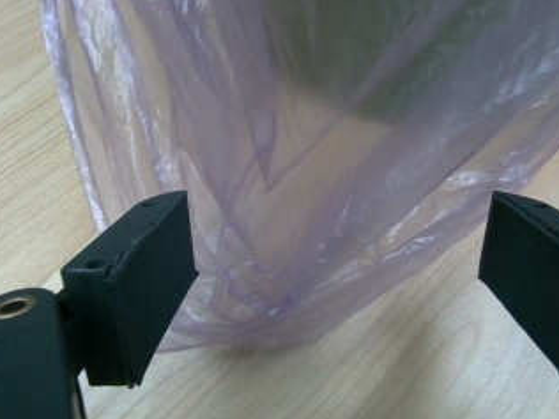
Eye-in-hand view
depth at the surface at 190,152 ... 0.160 metres.
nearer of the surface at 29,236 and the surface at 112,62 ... The surface at 29,236.
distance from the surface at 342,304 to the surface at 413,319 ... 0.026 metres.
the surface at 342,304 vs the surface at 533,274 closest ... The surface at 533,274.
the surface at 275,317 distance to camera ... 0.111 metres.
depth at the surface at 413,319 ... 0.120 metres.
